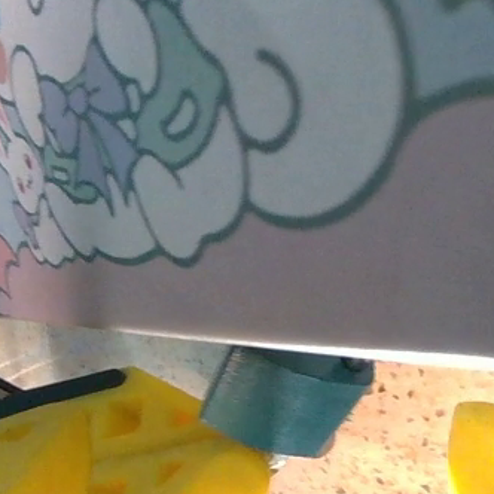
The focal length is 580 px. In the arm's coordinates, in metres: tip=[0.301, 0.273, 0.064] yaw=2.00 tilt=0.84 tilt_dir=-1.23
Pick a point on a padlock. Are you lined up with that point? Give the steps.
Padlock: at (280, 402)
Going straight down, the gripper lands at: (316, 400)
Gap right in the image ≈ -0.005 m
Gap up in the image ≈ -0.002 m
Image right, in the arm's axes = (cos(yaw), sin(yaw)) = (cos(2.00), sin(2.00)) = (-0.416, 0.909)
Image up, in the arm's axes = (-sin(yaw), cos(yaw)) = (-0.909, -0.416)
Move = gap right × image right + gap up × image up = -0.005 × (-0.416, 0.909) + (-0.002) × (-0.909, -0.416) = (0.004, -0.004) m
Target = tip + move = (0.301, 0.273) + (0.004, -0.004) = (0.305, 0.269) m
Distance to move = √(0.004² + (-0.004)²) = 0.006 m
Lined up (within 0.02 m)? 0.006 < 0.02, so yes
